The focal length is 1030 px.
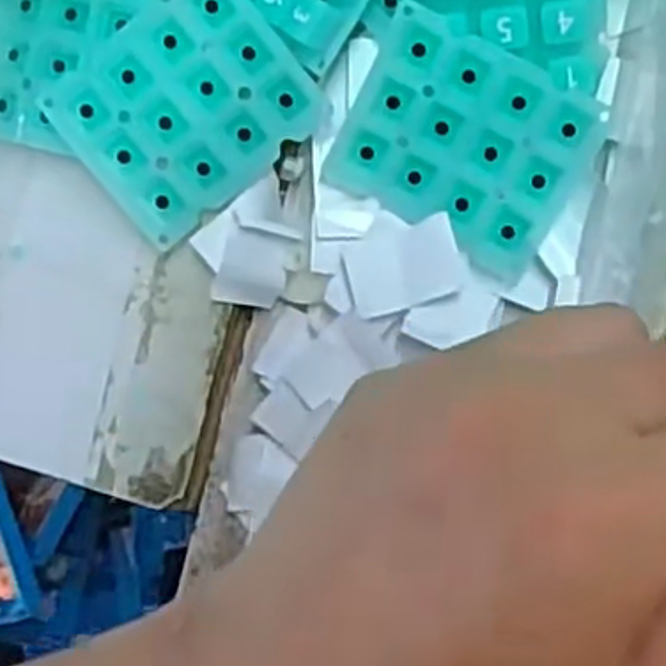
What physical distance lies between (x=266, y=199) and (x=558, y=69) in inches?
3.29

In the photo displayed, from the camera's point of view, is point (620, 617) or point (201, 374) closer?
point (620, 617)

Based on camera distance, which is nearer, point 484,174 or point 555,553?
point 555,553

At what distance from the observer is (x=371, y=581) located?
0.174 meters

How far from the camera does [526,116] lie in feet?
0.831

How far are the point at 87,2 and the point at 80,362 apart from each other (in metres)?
0.097

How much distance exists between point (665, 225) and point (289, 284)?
102mm

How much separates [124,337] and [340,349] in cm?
6.0

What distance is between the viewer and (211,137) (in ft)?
0.884

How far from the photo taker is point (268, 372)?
0.940ft

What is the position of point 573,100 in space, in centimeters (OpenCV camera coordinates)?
(5.9, -5.7, 24.8)

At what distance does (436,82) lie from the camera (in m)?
0.253

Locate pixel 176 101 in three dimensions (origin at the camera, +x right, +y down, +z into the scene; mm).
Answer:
(-40, -60, 269)

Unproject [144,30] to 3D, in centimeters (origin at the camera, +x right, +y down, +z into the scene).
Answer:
(-4.8, -7.7, 26.7)

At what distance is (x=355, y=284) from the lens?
27.1 centimetres

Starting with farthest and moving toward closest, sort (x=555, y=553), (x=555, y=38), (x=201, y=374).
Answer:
(x=201, y=374) → (x=555, y=38) → (x=555, y=553)

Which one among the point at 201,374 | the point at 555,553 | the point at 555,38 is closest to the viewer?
the point at 555,553

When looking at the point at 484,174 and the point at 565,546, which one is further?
the point at 484,174

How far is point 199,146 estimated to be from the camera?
10.67 inches

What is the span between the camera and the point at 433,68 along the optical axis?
252 mm

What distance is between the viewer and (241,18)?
10.28 inches

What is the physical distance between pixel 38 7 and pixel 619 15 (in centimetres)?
15.5
